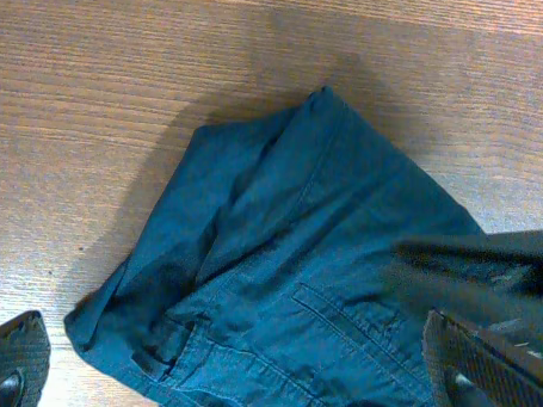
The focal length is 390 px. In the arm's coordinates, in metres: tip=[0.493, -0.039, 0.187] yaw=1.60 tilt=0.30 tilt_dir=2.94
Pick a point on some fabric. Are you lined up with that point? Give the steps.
Fabric: pixel (241, 316)
Where the gripper would land: (219, 199)
Offset right in the image ≈ 0.015 m
Offset up in the image ≈ -0.079 m
Image right, in the arm's axes = (cos(yaw), sin(yaw)) = (cos(1.60), sin(1.60)) = (-0.029, 1.000)
Image up, in the arm's axes = (-sin(yaw), cos(yaw)) = (-1.000, -0.029)
Move = offset right · image right + offset up · image up = 0.015 · (-0.029, 1.000) + (-0.079) · (-1.000, -0.029) = (0.079, 0.017) m
New position = tip + move = (0.493, -0.039) + (0.079, 0.017) = (0.572, -0.022) m
Distance to move = √(0.079² + 0.017²) = 0.081 m
Lined up (within 0.02 m)? 0.081 ≥ 0.02, so no
